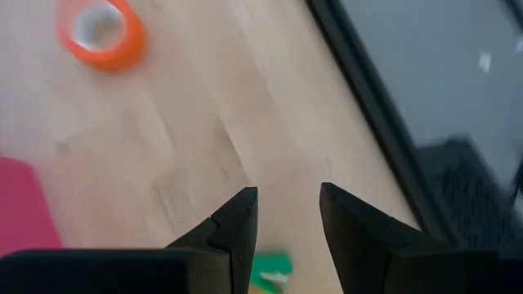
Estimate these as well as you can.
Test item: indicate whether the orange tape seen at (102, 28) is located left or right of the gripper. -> Left.
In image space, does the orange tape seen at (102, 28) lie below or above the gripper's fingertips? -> Above.
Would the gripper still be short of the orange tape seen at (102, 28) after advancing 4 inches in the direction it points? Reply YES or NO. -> YES.
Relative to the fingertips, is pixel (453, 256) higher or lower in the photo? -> Lower.
